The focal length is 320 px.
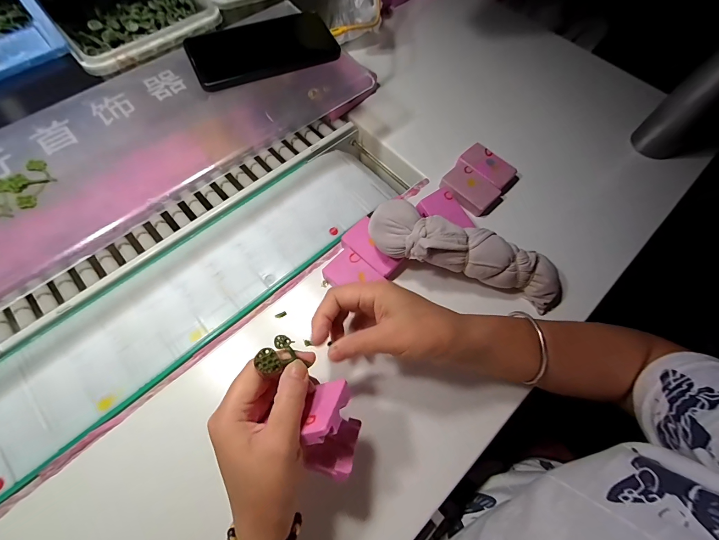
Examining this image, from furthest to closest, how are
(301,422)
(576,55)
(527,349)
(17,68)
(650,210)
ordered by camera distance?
(576,55) > (650,210) > (17,68) > (527,349) > (301,422)

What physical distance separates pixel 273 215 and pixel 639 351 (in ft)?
1.312

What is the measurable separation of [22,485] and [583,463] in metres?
0.473

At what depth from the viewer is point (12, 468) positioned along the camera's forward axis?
279 mm

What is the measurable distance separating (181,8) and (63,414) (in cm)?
46.8

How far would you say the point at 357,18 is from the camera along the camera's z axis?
463mm

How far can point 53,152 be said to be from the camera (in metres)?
0.303

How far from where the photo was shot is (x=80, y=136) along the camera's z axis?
0.313 meters

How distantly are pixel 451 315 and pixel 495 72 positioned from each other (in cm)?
64.1

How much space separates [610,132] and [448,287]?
1.315 feet

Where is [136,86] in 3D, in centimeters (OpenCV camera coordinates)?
(-23.8, -19.6, 34.0)

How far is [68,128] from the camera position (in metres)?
0.314

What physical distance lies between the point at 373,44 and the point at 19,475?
0.713m

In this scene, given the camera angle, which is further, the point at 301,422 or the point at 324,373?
the point at 324,373

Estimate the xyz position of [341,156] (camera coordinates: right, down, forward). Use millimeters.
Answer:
(-25, -158, 447)

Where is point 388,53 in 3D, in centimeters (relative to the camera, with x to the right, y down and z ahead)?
(5.0, -37.2, 54.9)

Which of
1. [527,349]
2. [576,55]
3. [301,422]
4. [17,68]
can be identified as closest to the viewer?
[301,422]

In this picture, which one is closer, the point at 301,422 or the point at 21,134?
the point at 301,422

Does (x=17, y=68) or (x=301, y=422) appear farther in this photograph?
(x=17, y=68)

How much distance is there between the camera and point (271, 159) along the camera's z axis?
44.2cm

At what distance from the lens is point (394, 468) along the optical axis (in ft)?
0.981

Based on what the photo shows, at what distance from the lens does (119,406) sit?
30.4cm

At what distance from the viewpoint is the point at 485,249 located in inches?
13.08
